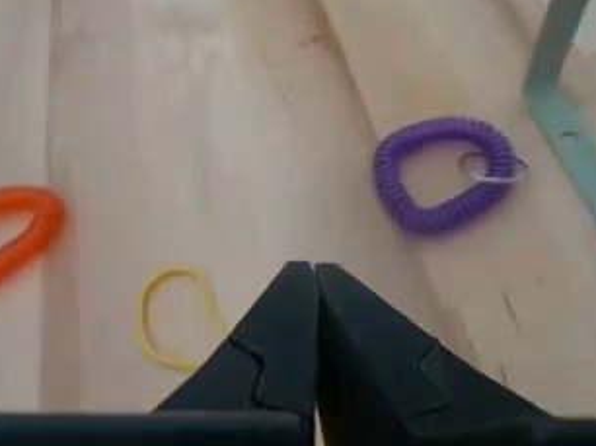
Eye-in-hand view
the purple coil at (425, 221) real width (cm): 5
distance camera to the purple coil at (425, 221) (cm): 22
